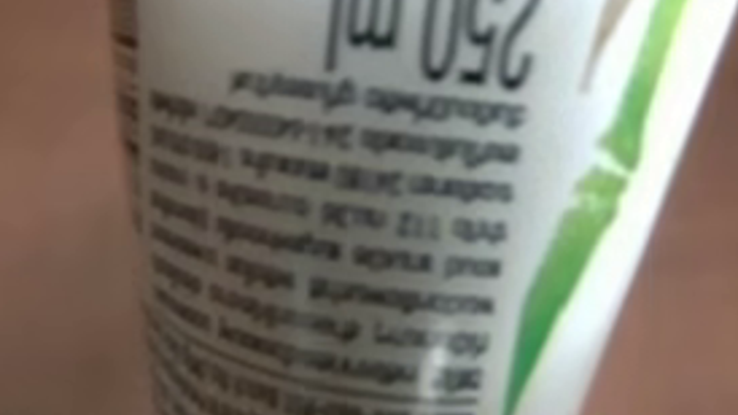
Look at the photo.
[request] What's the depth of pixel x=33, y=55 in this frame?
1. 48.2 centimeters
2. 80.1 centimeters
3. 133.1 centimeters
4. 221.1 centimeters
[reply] 1
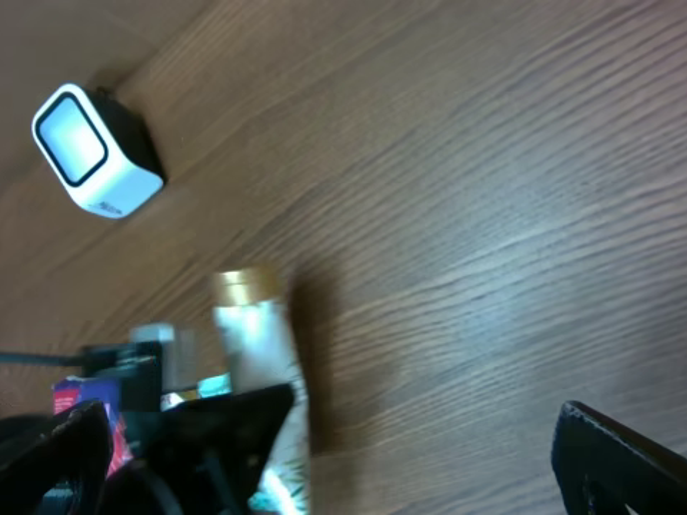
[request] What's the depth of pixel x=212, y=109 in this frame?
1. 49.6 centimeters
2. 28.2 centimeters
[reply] 1
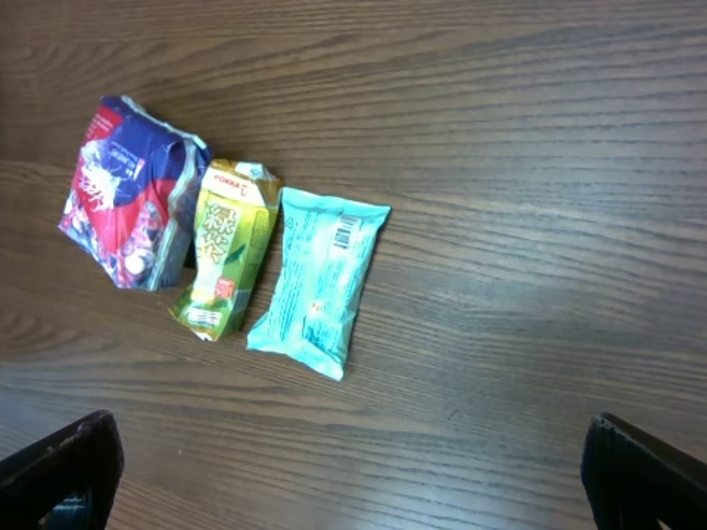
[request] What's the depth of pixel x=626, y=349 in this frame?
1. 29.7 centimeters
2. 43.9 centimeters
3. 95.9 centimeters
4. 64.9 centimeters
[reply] 1
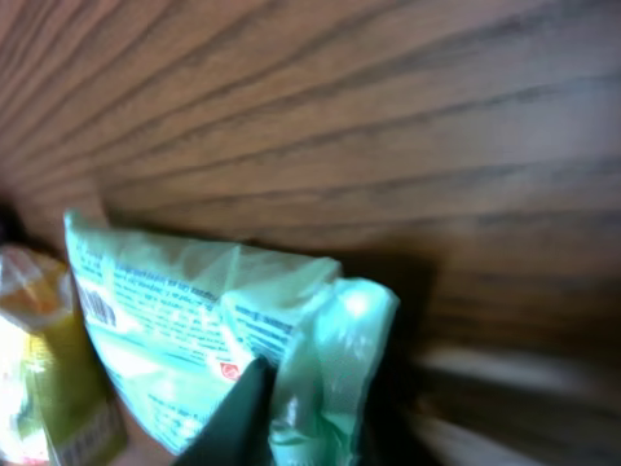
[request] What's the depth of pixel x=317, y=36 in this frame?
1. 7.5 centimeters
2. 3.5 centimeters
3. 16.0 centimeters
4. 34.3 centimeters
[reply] 1
